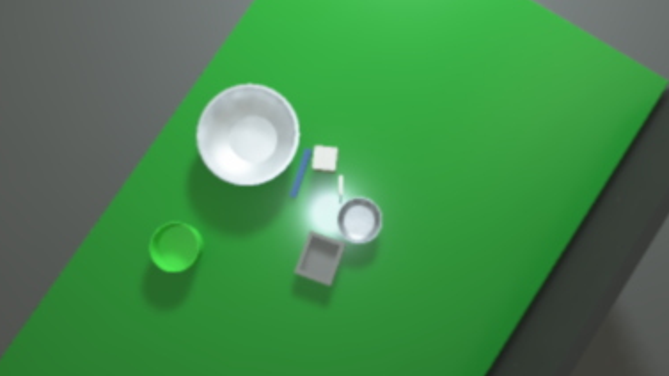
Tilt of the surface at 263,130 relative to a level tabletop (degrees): 2°
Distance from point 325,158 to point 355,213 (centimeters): 12.0 centimetres
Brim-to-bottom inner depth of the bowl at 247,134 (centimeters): 4.8 centimetres
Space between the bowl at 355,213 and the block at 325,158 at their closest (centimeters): 6.0 centimetres
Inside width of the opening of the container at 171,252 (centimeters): 8.9 centimetres
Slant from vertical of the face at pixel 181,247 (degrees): 90°
